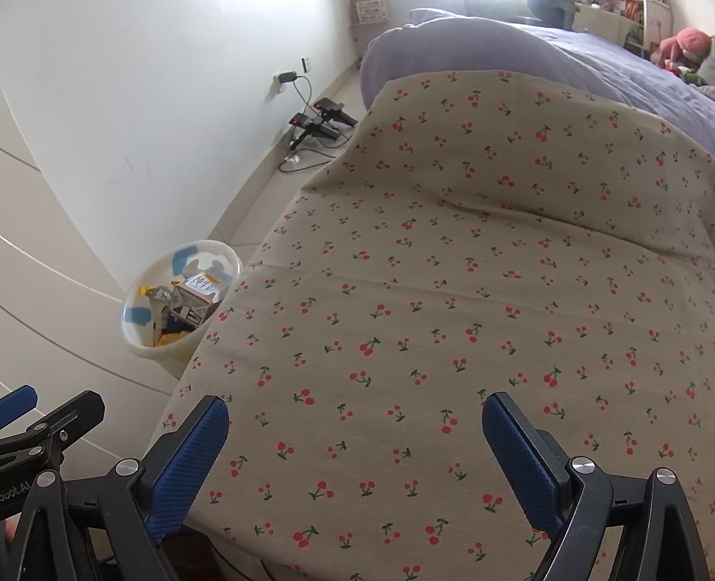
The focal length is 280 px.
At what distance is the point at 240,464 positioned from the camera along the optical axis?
0.197 meters

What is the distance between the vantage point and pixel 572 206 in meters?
0.267

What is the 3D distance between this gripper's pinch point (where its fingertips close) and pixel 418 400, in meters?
0.100

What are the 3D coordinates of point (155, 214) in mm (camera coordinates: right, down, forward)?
(-510, -216, 585)

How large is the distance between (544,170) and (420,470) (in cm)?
31.5

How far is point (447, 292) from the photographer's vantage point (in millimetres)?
266

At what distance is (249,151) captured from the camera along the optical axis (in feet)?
3.093

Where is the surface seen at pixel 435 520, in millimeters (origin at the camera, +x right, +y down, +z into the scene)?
(49, 146, 156)

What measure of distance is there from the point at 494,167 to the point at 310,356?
0.902 feet

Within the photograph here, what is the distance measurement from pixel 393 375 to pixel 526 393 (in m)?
0.108

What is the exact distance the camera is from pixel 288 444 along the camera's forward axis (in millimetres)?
204

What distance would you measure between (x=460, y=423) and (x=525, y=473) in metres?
0.135

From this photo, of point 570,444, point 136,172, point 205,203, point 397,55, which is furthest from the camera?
point 205,203

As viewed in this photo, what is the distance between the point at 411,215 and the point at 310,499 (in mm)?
305

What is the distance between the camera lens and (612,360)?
19.4cm

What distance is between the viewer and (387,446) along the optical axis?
195mm

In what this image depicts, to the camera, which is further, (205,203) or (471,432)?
(205,203)

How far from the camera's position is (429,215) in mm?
333

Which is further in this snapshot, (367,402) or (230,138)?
(230,138)

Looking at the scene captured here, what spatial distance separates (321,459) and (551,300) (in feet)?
0.802

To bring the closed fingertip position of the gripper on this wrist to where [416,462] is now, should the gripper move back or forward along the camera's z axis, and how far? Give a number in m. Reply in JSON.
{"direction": "forward", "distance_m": 0.055}

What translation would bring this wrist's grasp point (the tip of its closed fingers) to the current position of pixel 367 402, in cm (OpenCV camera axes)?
(0.2, 3.9, 8.9)

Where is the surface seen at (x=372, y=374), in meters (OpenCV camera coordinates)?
(0.008, 0.057, 0.230)

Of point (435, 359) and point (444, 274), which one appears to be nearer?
point (435, 359)

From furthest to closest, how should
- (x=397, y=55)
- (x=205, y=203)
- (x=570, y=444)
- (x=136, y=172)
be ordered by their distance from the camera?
1. (x=205, y=203)
2. (x=136, y=172)
3. (x=397, y=55)
4. (x=570, y=444)

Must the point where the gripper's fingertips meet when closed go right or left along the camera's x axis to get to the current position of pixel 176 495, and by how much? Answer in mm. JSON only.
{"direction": "left", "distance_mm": 53}

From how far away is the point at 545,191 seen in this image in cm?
27.2
